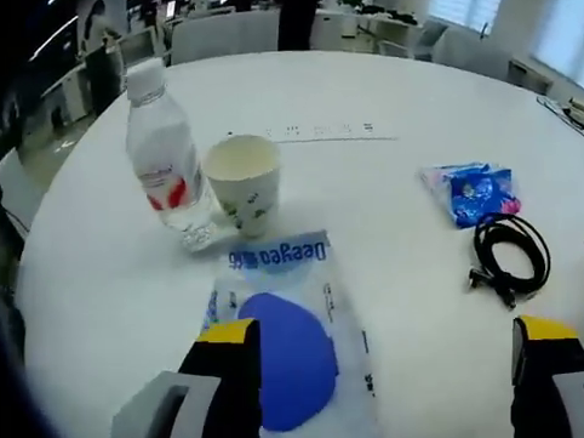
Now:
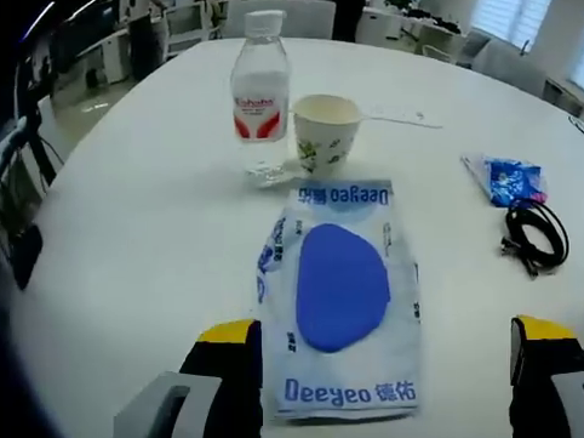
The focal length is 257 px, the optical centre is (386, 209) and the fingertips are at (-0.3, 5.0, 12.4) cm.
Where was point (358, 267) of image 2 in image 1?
[300, 339]
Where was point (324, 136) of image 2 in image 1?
[238, 193]
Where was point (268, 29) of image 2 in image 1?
[151, 86]
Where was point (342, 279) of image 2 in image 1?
[283, 357]
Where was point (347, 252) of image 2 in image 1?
[286, 324]
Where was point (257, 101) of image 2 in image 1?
[155, 172]
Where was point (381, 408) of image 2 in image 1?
out of view
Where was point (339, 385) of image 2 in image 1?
out of view
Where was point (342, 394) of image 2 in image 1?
out of view
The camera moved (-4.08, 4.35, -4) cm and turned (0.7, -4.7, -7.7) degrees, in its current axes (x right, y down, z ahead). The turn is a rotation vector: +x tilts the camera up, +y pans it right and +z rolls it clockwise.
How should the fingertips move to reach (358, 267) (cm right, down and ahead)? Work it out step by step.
Match in image 1: (300, 339)
Lens distortion: too large to triangulate
Depth by eye ~ 20.9 cm
Right of the camera = (x - centre x) * depth / focal length = (358 - 386) * 20.9 / 257 = -2.3 cm
Down from the camera = (y - centre y) * depth / focal length = (267 - 209) * 20.9 / 257 = 4.7 cm
Offset = (right, down, depth) - fingertips = (-2.3, 4.7, 20.9) - (-0.3, 5.0, 12.4) = (-2.0, -0.3, 8.5) cm
Is that point where the fingertips would close? no
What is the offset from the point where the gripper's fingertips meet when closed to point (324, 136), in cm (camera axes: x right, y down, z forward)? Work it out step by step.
Match in image 1: (238, 193)
Lens distortion: too large to triangulate
Depth by eye ~ 23.1 cm
Right of the camera ~ -5.9 cm
Down from the camera ~ -6.9 cm
Offset = (right, down, depth) - fingertips = (-5.9, -6.9, 23.1) - (-0.3, 5.0, 12.4) = (-5.6, -11.9, 10.7) cm
Is that point where the fingertips would close? no
